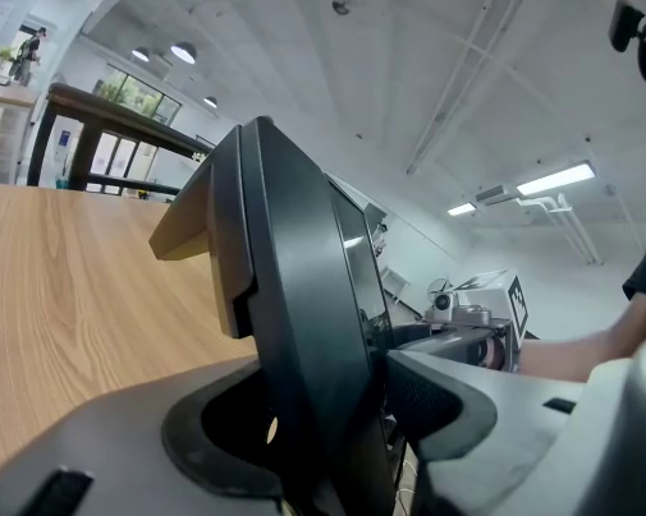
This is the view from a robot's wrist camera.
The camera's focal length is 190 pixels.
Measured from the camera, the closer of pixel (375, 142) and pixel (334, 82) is pixel (334, 82).
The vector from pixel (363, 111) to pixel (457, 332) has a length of 4.74 metres.
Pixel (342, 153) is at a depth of 5.07 metres.
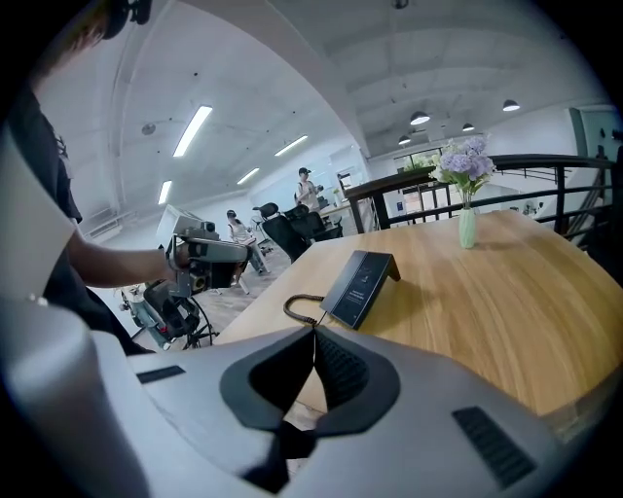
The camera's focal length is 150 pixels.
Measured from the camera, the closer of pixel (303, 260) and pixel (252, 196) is pixel (303, 260).
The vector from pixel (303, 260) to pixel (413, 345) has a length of 0.63 metres.
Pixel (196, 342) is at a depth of 1.41 metres.
